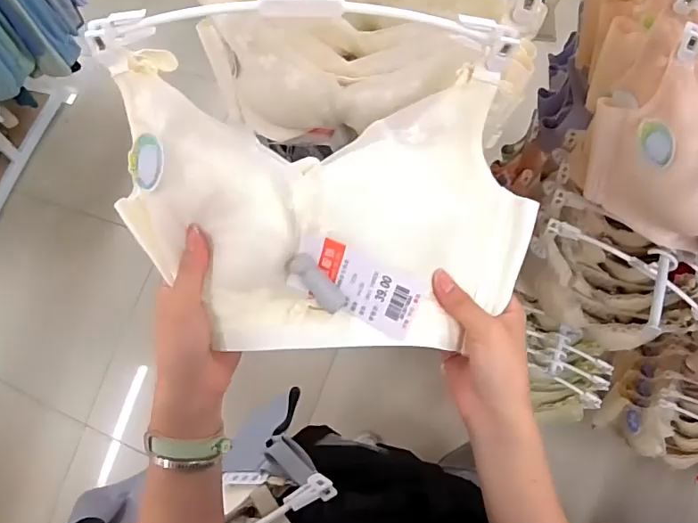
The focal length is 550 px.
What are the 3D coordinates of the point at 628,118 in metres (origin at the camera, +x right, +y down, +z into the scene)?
(0.256, -0.136, 0.444)

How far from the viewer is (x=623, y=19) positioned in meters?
0.473

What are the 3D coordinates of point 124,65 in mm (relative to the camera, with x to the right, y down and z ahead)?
(-143, -133, 325)

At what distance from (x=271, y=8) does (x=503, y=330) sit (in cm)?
25.6

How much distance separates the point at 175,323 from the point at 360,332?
0.410 ft

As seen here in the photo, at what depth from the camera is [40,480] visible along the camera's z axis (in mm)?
1316

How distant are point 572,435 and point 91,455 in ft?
4.390

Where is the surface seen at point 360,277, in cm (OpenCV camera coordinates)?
(0.8, 1.1, 36.2)

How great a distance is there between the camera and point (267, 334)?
37.0 cm

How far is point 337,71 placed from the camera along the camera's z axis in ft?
1.462

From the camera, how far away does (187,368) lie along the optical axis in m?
0.357

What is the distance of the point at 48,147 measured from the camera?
159.7 centimetres

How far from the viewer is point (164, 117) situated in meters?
0.326

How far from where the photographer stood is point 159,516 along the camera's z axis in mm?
378

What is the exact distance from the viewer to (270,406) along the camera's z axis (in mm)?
1331
